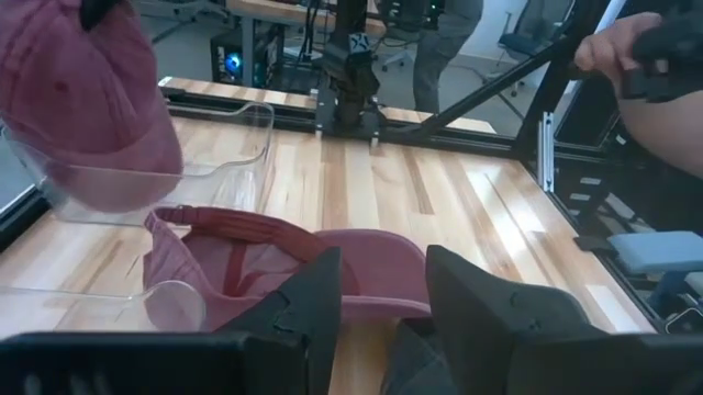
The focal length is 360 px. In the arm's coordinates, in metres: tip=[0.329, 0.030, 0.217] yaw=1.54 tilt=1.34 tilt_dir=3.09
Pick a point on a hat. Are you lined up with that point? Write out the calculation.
Hat: at (243, 251)
Spot straight below the gripper: below the image
Gap right in the image ~ -0.118 m
Gap up in the image ~ 0.226 m
Image right, in the arm's axes = (cos(yaw), sin(yaw)) = (cos(1.54), sin(1.54)) = (0.031, 1.000)
Image up, in the arm's axes = (-sin(yaw), cos(yaw)) = (-1.000, 0.031)
Move = gap right * image right + gap up * image up = -0.118 * (0.031, 1.000) + 0.226 * (-1.000, 0.031) = (-0.230, -0.111) m
Goal = tip + move = (0.329, 0.030) + (-0.230, -0.111) = (0.099, -0.081) m
Distance to move = sqrt((-0.230)**2 + (-0.111)**2) = 0.255 m
Lined up (within 0.02 m)? 0.255 >= 0.02, so no
